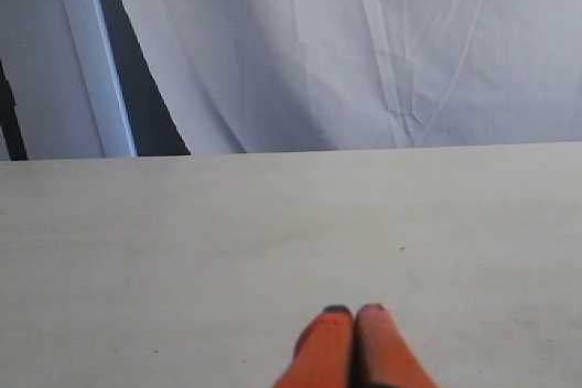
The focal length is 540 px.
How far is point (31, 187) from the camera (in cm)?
60.0
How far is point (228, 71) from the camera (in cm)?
76.5
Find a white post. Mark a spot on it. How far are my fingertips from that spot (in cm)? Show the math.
Where the fingertips would meet: pixel (358, 343), depth ≈ 12.0 cm
White post: pixel (99, 58), depth ≈ 73.4 cm
Forward = object depth - fingertip depth = 73.4 - 12.0 = 61.4 cm
Right of the fingertips ≈ -33.9 cm
Down from the fingertips ≈ -22.0 cm
Straight-line distance = √(forward² + right² + down²) = √(61.4² + (-33.9)² + (-22.0)²) = 73.5 cm
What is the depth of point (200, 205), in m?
0.559
